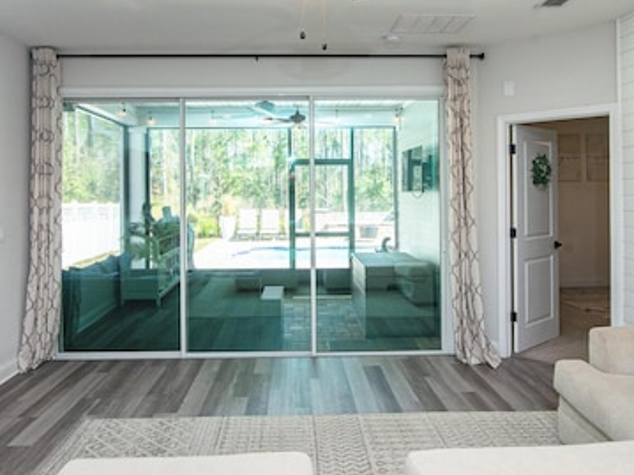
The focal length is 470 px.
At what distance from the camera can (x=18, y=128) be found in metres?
3.85

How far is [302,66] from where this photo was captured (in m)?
4.16

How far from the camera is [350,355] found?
14.4 feet

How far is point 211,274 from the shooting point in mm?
4414

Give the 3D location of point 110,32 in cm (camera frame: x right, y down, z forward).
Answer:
(-165, -164, 354)

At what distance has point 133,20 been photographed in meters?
3.30

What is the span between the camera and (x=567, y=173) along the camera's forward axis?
7.21 metres

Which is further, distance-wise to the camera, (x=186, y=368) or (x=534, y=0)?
(x=186, y=368)

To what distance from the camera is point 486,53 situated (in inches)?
163

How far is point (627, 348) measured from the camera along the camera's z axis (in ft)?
8.68

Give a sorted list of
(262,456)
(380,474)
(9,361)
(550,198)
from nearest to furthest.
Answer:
(262,456), (380,474), (9,361), (550,198)

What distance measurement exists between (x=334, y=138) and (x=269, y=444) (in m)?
2.61

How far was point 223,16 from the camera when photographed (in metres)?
3.25

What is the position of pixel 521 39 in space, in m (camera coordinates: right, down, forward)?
(1.78, -1.73, 3.94)

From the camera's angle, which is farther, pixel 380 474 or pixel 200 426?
pixel 200 426

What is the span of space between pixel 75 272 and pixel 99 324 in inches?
20.7

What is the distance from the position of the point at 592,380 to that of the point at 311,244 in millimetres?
2469

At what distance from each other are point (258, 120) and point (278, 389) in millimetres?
2326

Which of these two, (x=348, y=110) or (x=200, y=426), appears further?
(x=348, y=110)

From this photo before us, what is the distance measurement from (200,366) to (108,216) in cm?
159

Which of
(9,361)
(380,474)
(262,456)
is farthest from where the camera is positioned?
(9,361)

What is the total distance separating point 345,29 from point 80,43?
7.37 feet

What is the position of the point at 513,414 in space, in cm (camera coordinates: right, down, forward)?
(129, 114, 325)
